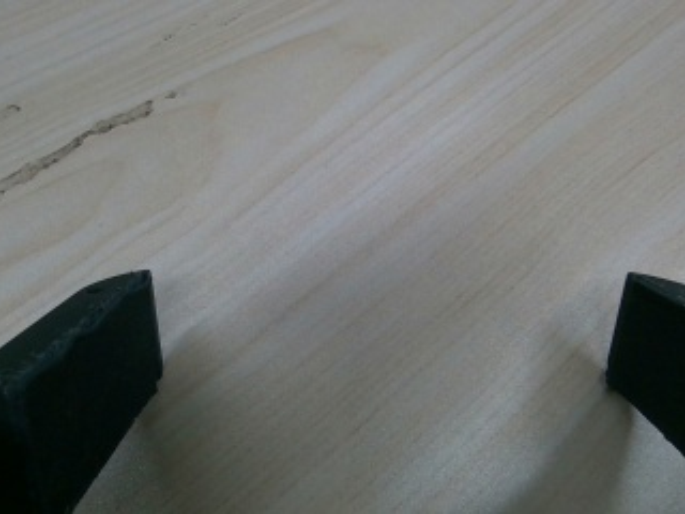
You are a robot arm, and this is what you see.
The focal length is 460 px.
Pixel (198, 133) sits 12.7 cm from the camera.
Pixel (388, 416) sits 9.7 cm from the camera.
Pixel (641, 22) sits 15.1 cm from the camera.
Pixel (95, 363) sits 6.7 cm from the camera.
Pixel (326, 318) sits 10.6 cm from the camera.
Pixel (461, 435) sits 9.6 cm from the camera.
